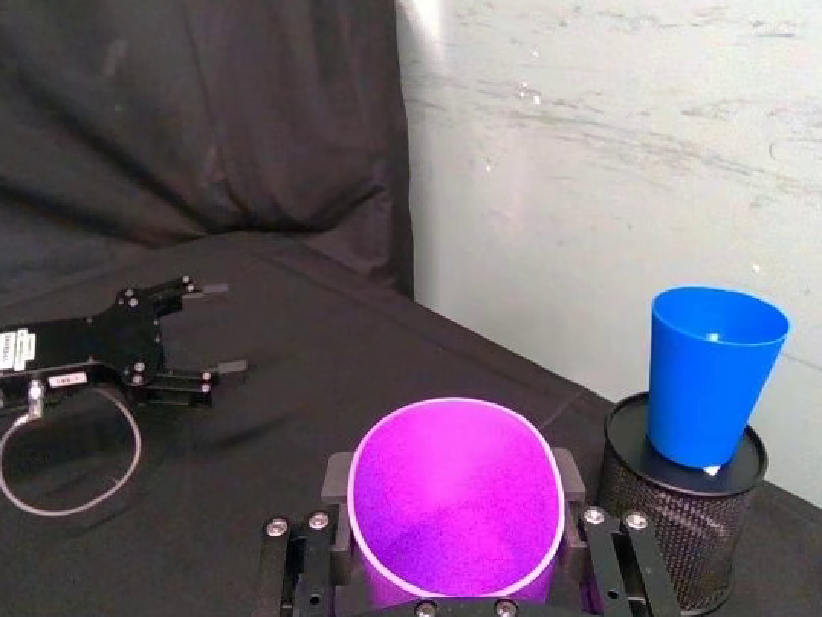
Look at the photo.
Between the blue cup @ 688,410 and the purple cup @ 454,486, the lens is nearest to the purple cup.
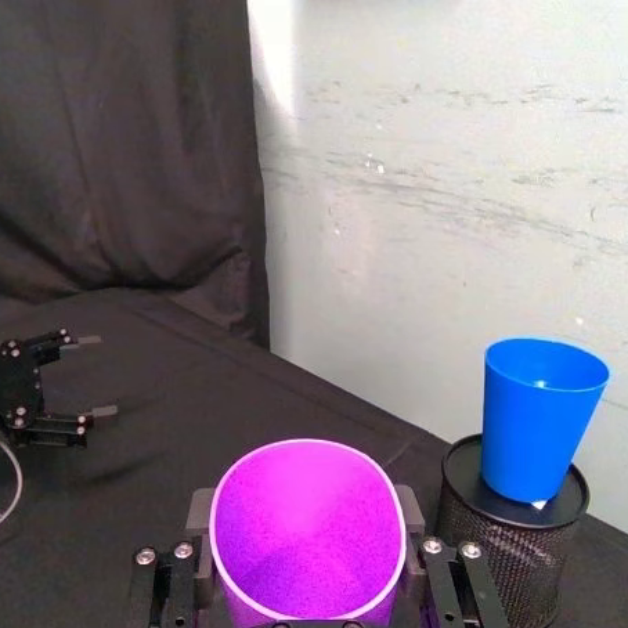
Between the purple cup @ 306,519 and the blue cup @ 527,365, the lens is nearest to the purple cup.
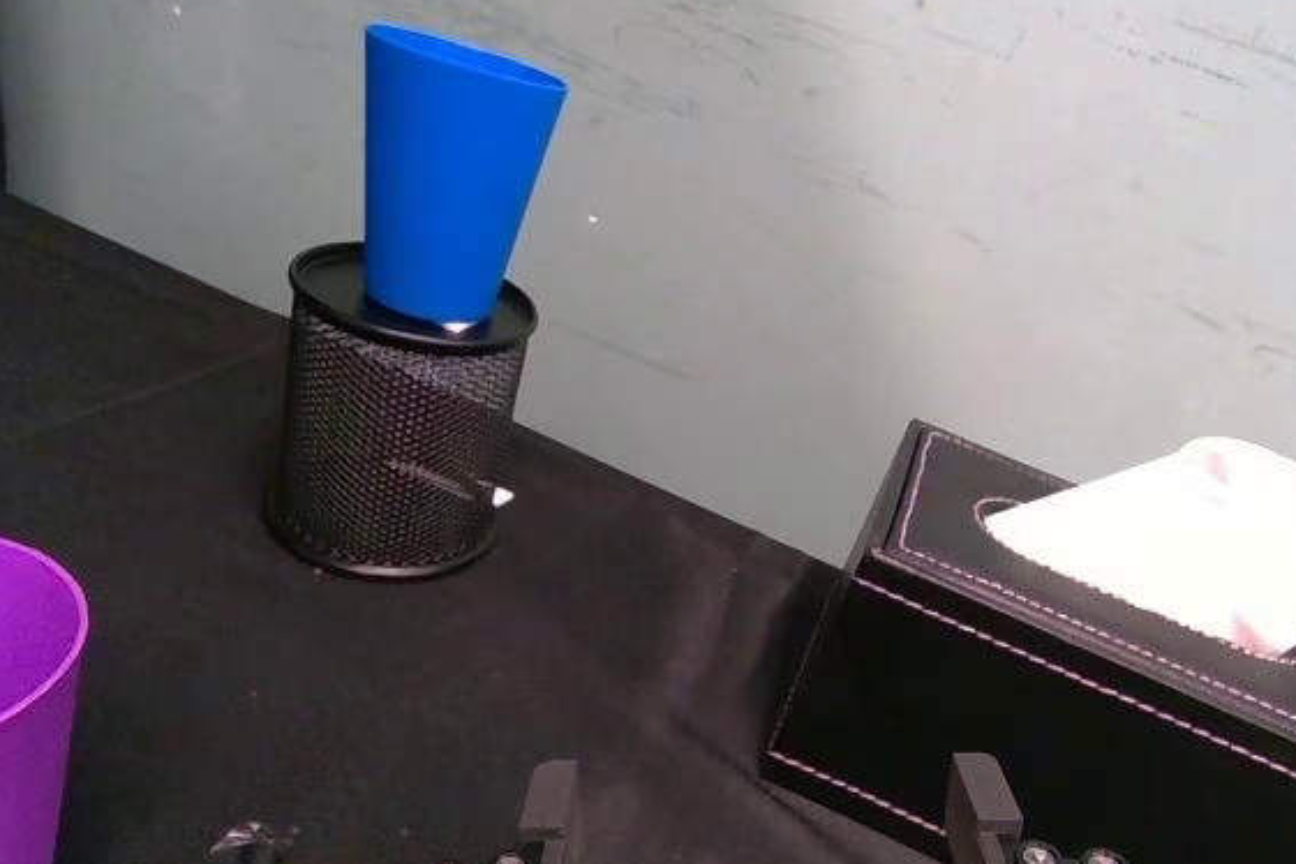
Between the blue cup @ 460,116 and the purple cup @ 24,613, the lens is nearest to the purple cup.
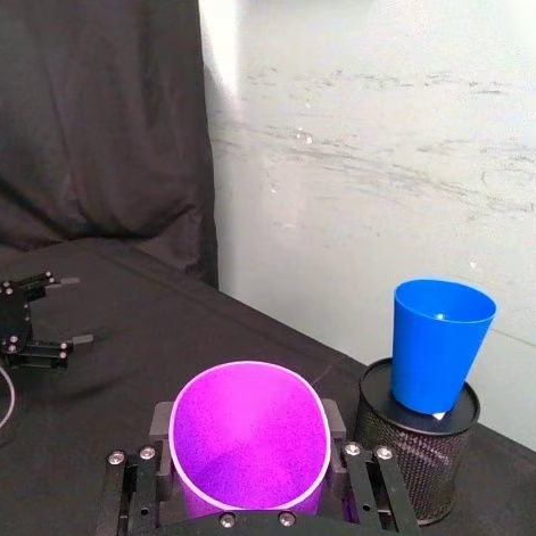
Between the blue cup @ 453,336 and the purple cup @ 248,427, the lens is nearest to the purple cup.
